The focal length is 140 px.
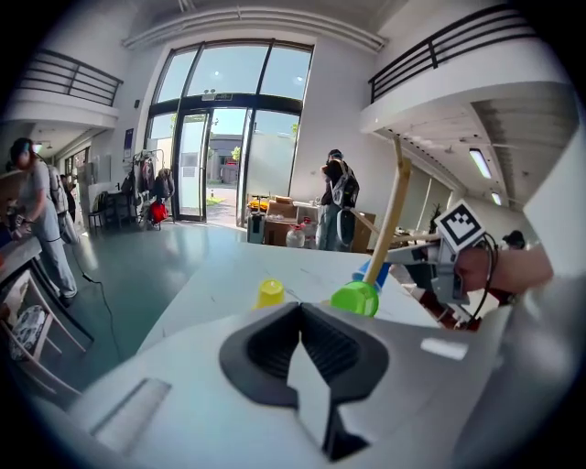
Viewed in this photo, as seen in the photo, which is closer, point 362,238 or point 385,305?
point 385,305

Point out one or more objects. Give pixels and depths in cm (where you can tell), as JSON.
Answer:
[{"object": "yellow cup", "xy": [270, 291], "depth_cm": 24.9}, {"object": "glass doors", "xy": [191, 167]}]

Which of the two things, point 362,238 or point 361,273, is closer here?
point 361,273

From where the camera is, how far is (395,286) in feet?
1.418

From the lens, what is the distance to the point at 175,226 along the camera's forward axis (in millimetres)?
2351

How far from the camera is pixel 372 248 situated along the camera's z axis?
3291 millimetres

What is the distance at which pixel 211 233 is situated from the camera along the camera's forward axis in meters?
2.380

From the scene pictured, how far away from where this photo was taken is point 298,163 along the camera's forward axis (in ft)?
8.048

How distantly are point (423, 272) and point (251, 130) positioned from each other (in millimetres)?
3132

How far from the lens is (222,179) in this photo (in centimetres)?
255.9

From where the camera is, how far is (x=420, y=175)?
2.924 m

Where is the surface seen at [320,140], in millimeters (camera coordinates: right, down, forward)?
(443, -1786, 2313)

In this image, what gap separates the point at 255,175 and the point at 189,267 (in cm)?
202.9

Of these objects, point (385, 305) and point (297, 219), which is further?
point (297, 219)

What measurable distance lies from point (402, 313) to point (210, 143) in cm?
349.1

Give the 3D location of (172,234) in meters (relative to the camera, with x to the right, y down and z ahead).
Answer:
(-2.326, -0.008, 2.059)

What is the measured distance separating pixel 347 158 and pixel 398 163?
285.8 cm

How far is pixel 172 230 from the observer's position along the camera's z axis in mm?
2183
